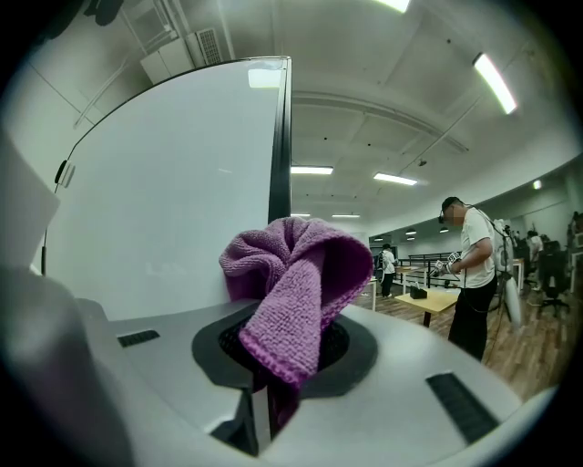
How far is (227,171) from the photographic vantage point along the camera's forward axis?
0.137 metres

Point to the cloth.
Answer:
(297, 283)

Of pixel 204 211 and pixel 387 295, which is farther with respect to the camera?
pixel 387 295

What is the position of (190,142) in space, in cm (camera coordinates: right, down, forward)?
(-13.3, -11.8, 14.7)

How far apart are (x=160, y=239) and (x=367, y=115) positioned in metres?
3.023

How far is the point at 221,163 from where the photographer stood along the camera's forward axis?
0.140 m

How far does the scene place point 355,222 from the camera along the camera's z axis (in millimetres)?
5066

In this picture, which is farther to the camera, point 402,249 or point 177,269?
point 402,249

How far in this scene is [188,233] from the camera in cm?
12.5

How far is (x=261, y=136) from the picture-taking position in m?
0.146

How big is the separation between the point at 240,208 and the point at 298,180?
4.412 meters

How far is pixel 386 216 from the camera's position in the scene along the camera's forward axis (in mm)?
4309

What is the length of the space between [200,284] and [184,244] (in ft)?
0.144

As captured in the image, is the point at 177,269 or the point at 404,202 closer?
the point at 177,269

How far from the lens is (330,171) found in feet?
8.085

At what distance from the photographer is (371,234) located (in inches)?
193.67

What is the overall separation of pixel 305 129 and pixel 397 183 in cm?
346.8

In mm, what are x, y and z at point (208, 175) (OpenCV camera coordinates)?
(-89, -60, 137)
